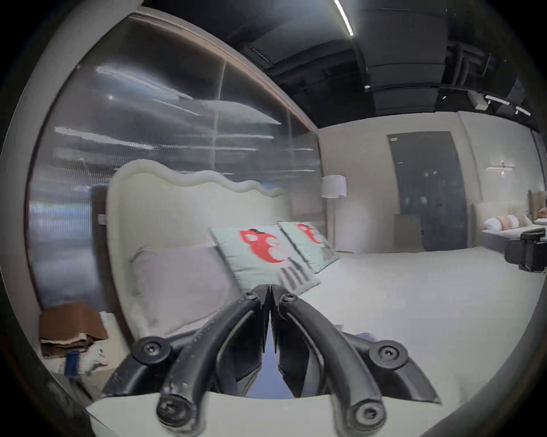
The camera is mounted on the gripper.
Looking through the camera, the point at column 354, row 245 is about 264.8 centimetres away.
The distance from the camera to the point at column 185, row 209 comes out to 77.8 centimetres.
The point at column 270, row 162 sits 158.5 centimetres from the camera.
